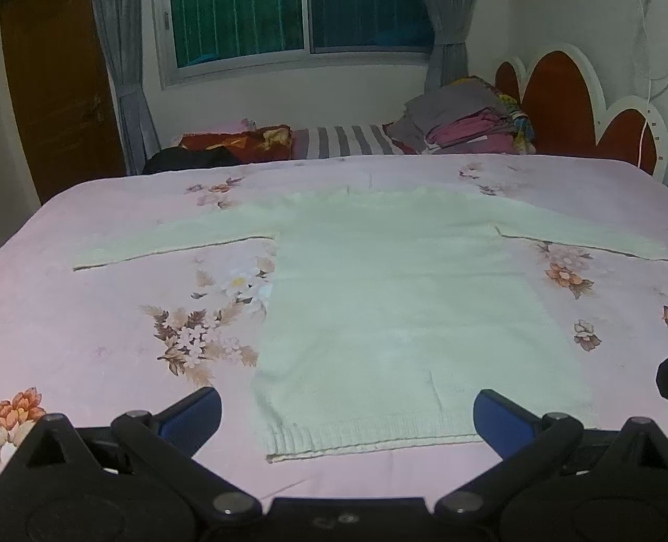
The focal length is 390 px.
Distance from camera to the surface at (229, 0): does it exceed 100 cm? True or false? true
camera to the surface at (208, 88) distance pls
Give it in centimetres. 204 cm
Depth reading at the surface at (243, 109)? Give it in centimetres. 214 cm
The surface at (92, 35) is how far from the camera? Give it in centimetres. 167 cm
